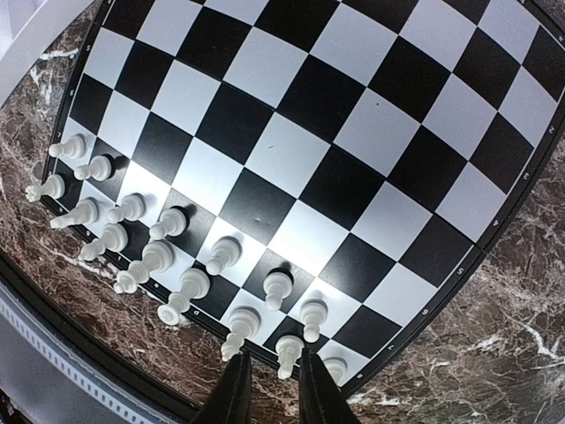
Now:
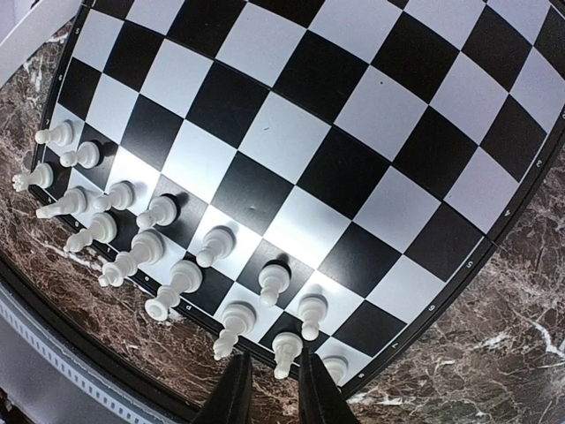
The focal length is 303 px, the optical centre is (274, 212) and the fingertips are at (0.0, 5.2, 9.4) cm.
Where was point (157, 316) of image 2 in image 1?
[169, 321]
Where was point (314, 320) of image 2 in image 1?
[315, 323]
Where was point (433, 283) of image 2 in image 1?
[425, 288]
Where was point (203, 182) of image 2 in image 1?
[211, 196]
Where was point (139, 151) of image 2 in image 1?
[150, 166]
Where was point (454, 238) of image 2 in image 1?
[445, 246]
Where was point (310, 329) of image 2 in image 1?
[311, 331]
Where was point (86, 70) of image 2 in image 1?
[97, 86]
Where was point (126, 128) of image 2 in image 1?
[138, 144]
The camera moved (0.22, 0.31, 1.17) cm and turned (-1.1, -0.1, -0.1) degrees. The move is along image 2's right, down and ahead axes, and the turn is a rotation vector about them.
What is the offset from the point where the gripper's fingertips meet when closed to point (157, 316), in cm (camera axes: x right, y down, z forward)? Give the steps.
In image 1: (169, 321)
Lens distortion: too large to triangulate
Depth ≈ 13.1 cm
Right of the camera ≈ -5.6 cm
Down from the camera ≈ 4.9 cm
From the fingertips = (right, down, depth) − fingertips = (-5.6, 4.9, 13.1) − (0.0, 5.2, 9.4) = (-5.6, -0.3, 3.7) cm
If I closed now, would that point be between the fingertips? no
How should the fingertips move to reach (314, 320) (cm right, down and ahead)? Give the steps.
In image 1: (315, 323)
Lens distortion: small
With the camera's turn undone = (315, 323) rotated by (1.1, 0.1, 0.1) degrees = (315, 317)
Disparity in y = 317 − 320 = -3 px, too small to triangulate
Depth ≈ 14.8 cm
Right of the camera ≈ 2.1 cm
Down from the camera ≈ 5.5 cm
From the fingertips = (right, down, depth) − fingertips = (2.1, 5.5, 14.8) − (0.0, 5.2, 9.4) = (2.1, 0.3, 5.4) cm
If I closed now, would that point be between the fingertips? no
